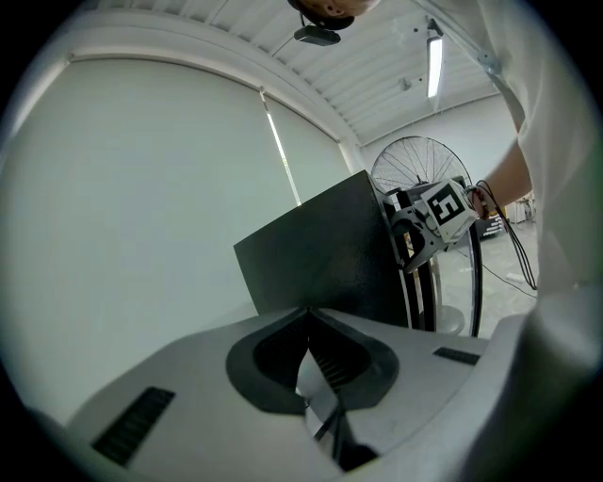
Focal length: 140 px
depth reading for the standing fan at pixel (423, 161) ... 0.734 m
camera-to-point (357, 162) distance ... 2.371 m
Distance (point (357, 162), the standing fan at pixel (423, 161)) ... 1.876 m
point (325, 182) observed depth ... 1.516 m
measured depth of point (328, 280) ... 0.189 m
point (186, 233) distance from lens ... 0.471 m
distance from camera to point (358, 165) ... 2.373 m
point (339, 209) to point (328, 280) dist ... 0.095 m
